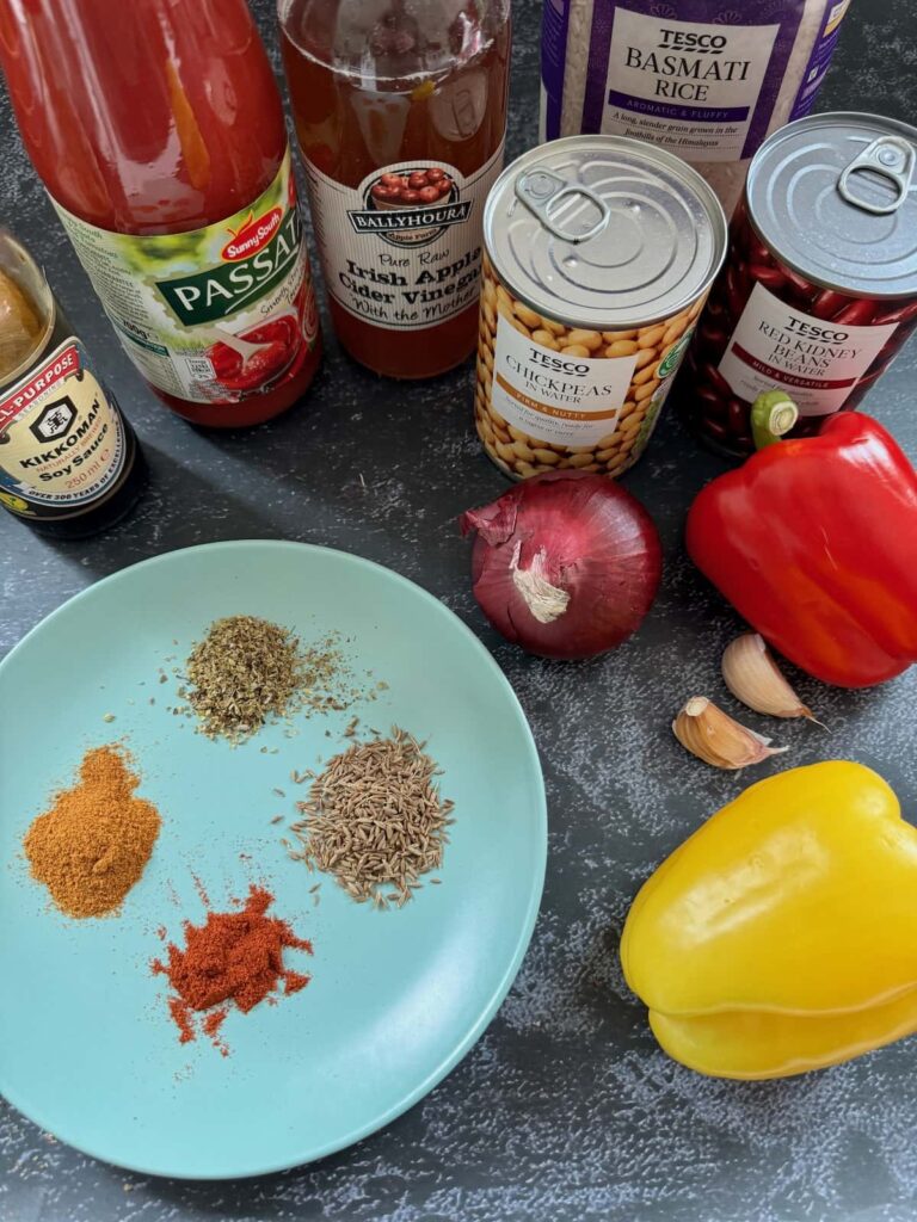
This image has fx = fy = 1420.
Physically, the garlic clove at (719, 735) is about 3.9 centimetres in length.
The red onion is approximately 6.9 centimetres in width.
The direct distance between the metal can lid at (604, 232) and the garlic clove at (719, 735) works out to 17.6 centimetres.
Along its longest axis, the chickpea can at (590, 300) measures 11.1 centimetres.
